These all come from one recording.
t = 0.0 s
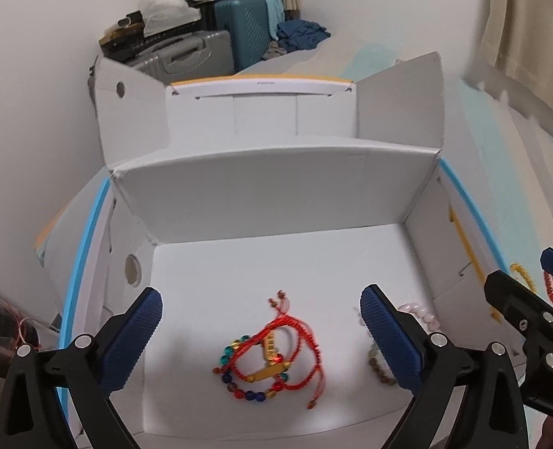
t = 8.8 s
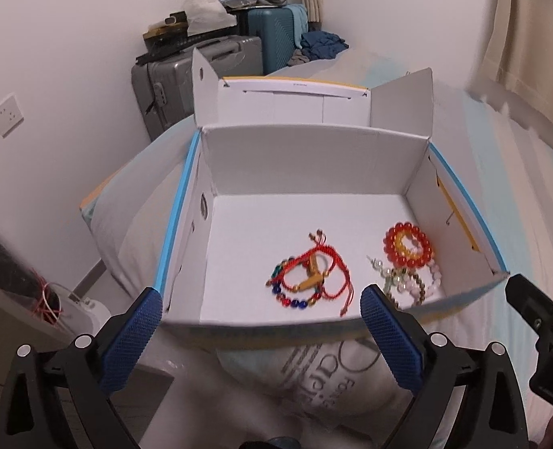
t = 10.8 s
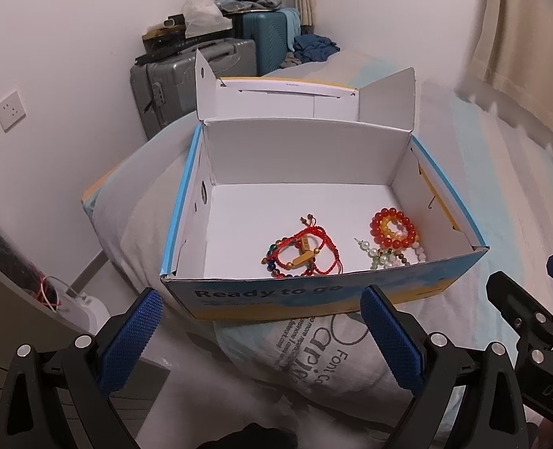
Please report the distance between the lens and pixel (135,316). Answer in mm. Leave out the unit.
79
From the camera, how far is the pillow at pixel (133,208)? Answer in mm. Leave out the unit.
389
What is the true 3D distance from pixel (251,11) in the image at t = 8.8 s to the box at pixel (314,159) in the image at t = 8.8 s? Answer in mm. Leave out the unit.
859
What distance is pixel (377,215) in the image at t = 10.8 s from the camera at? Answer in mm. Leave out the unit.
373
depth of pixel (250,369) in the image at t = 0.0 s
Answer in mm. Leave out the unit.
205
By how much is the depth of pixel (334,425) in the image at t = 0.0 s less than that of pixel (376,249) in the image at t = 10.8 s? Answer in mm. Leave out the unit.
165
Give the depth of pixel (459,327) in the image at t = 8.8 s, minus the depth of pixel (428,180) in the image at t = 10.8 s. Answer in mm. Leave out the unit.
-70
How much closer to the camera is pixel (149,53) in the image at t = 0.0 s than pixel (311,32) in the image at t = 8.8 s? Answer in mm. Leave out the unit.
435
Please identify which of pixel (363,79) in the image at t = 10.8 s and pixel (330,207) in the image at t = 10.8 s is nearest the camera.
pixel (330,207) in the image at t = 10.8 s
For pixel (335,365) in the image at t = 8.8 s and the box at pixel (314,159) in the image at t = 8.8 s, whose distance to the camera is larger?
box at pixel (314,159) in the image at t = 8.8 s
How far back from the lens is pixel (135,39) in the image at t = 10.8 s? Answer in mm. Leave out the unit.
588
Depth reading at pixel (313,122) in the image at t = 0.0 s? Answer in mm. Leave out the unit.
420
